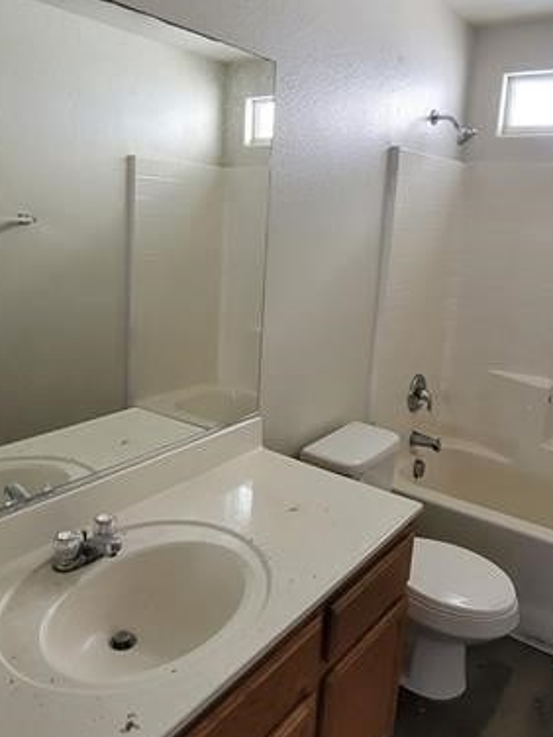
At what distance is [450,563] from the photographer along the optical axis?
219cm

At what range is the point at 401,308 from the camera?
2.71 m

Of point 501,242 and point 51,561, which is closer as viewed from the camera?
point 51,561

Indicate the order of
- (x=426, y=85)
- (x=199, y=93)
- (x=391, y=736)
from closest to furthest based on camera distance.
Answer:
(x=199, y=93)
(x=391, y=736)
(x=426, y=85)

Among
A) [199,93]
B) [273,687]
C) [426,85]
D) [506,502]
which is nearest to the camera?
[273,687]

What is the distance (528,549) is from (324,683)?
1.32m

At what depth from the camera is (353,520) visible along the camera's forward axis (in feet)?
5.10

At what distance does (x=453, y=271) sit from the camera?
3117 mm

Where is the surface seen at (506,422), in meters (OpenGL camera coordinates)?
(1.10, -0.23, -3.07)

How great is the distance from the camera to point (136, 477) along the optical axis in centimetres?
153

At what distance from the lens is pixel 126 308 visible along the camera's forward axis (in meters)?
1.57

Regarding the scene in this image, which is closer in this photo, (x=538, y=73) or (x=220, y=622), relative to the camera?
(x=220, y=622)

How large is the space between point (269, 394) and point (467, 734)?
1.22 m

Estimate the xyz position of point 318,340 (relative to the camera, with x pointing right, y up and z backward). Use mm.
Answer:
(144, 119, -2235)

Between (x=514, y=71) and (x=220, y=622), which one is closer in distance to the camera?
(x=220, y=622)

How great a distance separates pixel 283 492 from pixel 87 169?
97 centimetres

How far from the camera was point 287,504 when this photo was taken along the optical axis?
5.29ft

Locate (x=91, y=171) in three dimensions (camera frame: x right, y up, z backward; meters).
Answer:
(-0.44, 0.47, -1.37)

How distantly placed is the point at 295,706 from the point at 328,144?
1.61 meters

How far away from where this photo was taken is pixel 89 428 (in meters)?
1.50

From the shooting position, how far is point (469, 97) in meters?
2.94

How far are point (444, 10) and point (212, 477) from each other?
2.23 metres

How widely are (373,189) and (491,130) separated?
1.00 metres
